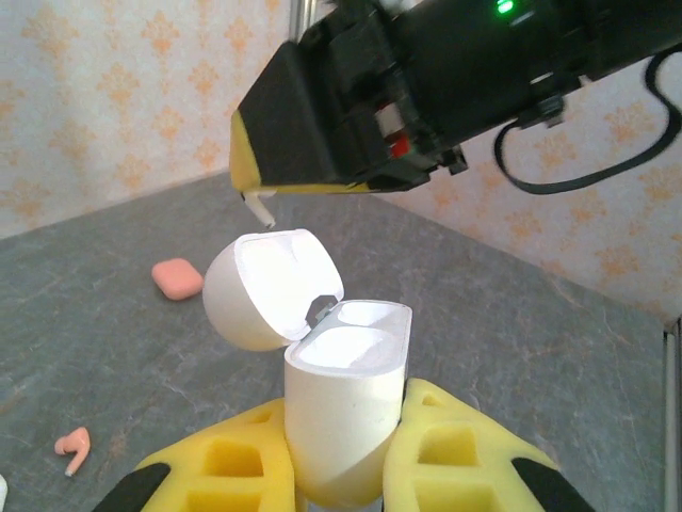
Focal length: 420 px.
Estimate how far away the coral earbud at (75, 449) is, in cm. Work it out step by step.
Real size ≈ 2.4 cm
Opposite edges: (68, 434), (82, 463)
Size in the image = √((82 - 68)² + (463 - 434)²) = 32 px
Distance = focal length × real size / size in the image = 420 × 2.4 / 32 = 31.5 cm
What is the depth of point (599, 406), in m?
0.419
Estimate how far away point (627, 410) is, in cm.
42.1
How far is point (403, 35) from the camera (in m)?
0.152
